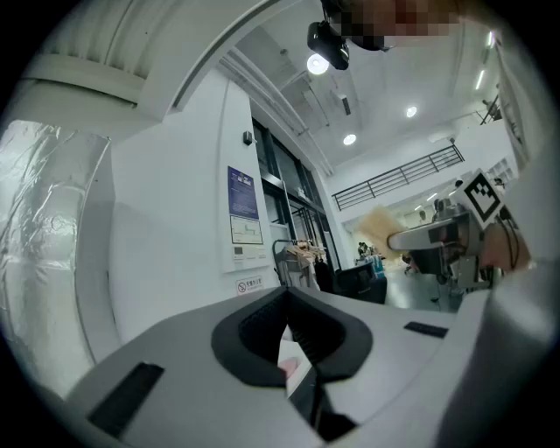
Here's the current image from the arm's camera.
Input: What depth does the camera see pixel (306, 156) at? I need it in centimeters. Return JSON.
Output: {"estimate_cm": 379.0}
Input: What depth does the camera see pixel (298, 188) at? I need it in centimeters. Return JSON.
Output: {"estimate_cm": 274.7}
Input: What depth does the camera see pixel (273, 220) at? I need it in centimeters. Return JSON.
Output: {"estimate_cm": 207.2}
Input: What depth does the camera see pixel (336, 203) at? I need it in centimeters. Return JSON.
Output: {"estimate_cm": 461.9}
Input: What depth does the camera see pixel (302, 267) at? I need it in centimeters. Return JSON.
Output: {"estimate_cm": 122.3}
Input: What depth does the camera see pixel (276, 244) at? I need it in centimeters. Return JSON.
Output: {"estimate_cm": 124.4}
